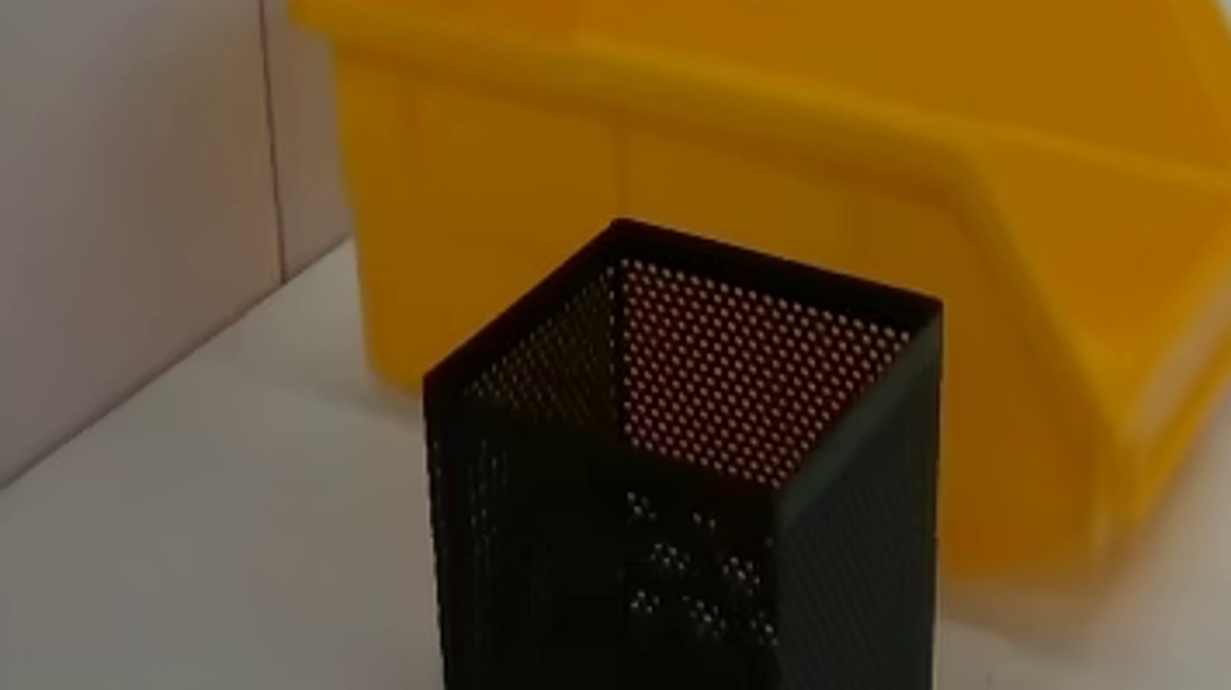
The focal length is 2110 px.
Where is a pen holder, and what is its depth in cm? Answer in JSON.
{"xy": [646, 573], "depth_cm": 35.8}
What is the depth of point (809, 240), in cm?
46.6
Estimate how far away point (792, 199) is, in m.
0.464
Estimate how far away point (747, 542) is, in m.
0.343
